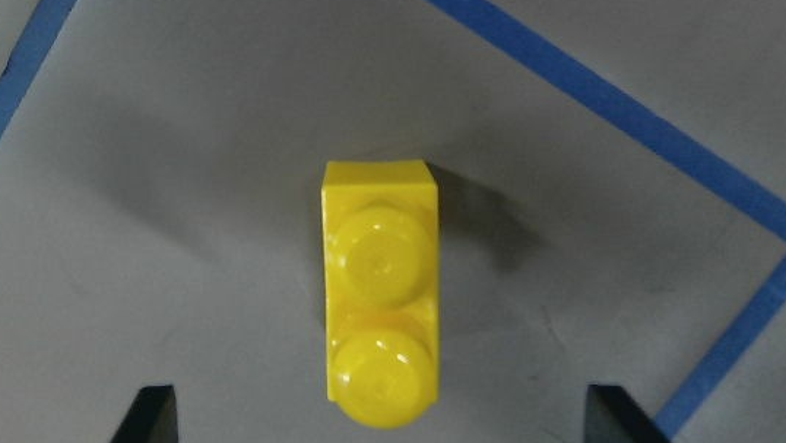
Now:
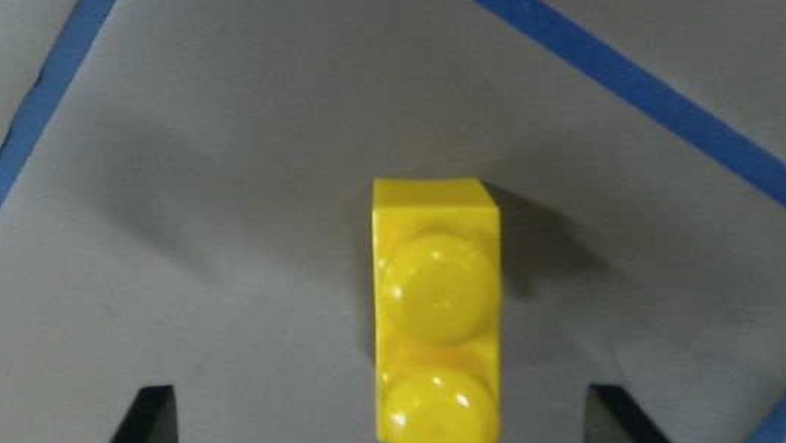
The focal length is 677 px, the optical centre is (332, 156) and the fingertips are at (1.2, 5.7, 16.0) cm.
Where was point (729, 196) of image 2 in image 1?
[653, 175]
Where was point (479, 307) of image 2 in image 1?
[417, 273]
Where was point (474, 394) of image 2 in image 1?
[413, 352]
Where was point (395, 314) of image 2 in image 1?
[341, 281]
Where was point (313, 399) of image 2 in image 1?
[271, 369]
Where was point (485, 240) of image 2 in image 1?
[425, 214]
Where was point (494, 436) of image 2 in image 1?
[432, 390]
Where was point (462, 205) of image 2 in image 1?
[404, 182]
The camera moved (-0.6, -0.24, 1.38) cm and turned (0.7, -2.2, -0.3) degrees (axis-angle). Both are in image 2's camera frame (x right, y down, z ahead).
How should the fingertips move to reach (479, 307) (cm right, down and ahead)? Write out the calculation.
Match in image 1: (417, 273)
Lens distortion: small
With the camera's turn undone = (417, 273) rotated by (-0.7, 2.2, 0.3) degrees = (443, 283)
Parallax in x = 443 - 479 = -36 px
Pixels from centre = 443 - 332 = 111 px
Depth = (focal length × move right - pixels from centre × move ahead) / parallax = (677 × (-0.6) - 111 × 1.38) / (-36) = (-406.2 - 153.18) / (-36) = -559.38 / (-36) = 15.5 cm
Right of the camera = (x - centre x) × depth / focal length = (479 - 332) × 15.5 / 677 = 3.4 cm
Down from the camera = (y - centre y) × depth / focal length = (307 - 156) × 15.5 / 677 = 3.5 cm
Offset = (right, down, depth) - fingertips = (3.4, 3.5, 15.5) - (1.2, 5.7, 16.0) = (2.2, -2.2, -0.5) cm
Between the fingers? no
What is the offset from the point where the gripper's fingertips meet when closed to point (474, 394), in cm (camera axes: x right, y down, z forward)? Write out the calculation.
Match in image 1: (413, 352)
Lens distortion: small
With the camera's turn undone = (413, 352) rotated by (-0.7, 2.2, 0.3) degrees = (439, 363)
Parallax in x = 439 - 474 = -35 px
Pixels from centre = 439 - 332 = 107 px
Depth = (focal length × move right - pixels from centre × move ahead) / parallax = (677 × (-0.6) - 107 × 1.38) / (-35) = (-406.2 - 147.66) / (-35) = -553.86 / (-35) = 15.8 cm
Right of the camera = (x - centre x) × depth / focal length = (474 - 332) × 15.8 / 677 = 3.3 cm
Down from the camera = (y - centre y) × depth / focal length = (394 - 156) × 15.8 / 677 = 5.6 cm
Offset = (right, down, depth) - fingertips = (3.3, 5.6, 15.8) - (1.2, 5.7, 16.0) = (2.1, -0.1, -0.2) cm
Between the fingers? maybe
